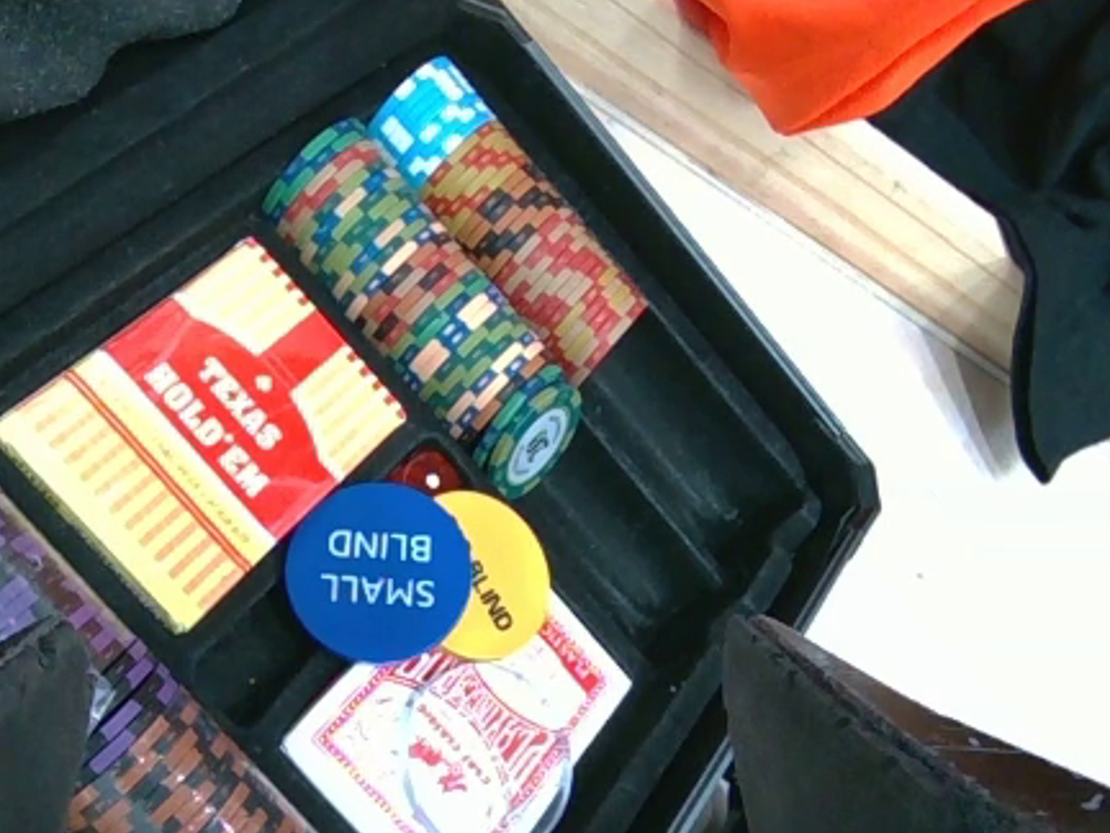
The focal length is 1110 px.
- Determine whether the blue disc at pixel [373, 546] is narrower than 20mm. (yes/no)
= no
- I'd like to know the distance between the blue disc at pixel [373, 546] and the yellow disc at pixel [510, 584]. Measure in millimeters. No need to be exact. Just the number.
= 43
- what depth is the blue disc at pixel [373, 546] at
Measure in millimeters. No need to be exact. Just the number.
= 289
